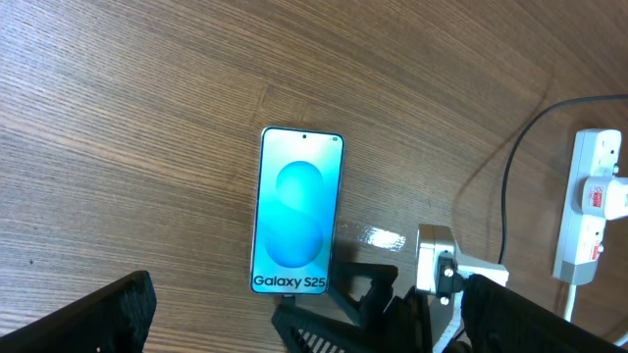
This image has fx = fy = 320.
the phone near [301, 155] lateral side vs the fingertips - left
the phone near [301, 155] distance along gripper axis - 17.5 centimeters
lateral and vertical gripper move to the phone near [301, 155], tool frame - 1.0 centimeters to the left, then 2.8 centimeters down
